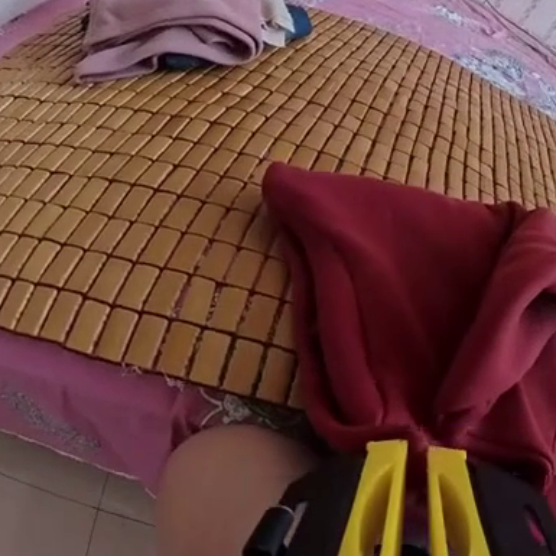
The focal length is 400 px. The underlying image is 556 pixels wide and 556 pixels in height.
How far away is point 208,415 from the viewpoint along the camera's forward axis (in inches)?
10.50

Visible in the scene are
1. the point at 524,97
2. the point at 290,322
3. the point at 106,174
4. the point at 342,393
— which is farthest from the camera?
the point at 524,97

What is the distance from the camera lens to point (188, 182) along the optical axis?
36.9 cm

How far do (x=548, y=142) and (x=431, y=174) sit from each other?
1.221ft

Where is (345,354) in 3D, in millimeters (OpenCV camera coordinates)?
(40, 45, 240)

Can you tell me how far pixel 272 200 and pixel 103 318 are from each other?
14.7cm

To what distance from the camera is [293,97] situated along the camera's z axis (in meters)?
0.492

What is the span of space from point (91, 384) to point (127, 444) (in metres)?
0.077

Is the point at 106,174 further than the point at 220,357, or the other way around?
the point at 106,174

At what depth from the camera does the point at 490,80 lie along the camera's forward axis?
75.3cm

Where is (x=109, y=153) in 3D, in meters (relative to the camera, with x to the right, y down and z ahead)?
(-0.162, -0.124, 0.389)

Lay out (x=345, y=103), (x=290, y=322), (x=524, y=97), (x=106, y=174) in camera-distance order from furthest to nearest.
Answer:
(x=524, y=97) > (x=345, y=103) > (x=106, y=174) > (x=290, y=322)

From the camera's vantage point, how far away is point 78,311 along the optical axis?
0.921 ft

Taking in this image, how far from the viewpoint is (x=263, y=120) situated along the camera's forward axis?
444 millimetres

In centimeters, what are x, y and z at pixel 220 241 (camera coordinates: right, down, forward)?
(-4.4, -2.8, 32.7)

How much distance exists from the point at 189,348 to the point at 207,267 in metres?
0.066

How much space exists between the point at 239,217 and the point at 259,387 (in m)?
0.148

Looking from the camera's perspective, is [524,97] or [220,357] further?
[524,97]

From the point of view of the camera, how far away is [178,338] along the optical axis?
273 millimetres

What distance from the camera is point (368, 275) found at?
27.0cm

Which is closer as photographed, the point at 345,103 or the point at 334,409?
the point at 334,409

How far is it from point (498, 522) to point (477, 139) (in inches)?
22.65

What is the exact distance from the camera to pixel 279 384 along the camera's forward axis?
0.854ft
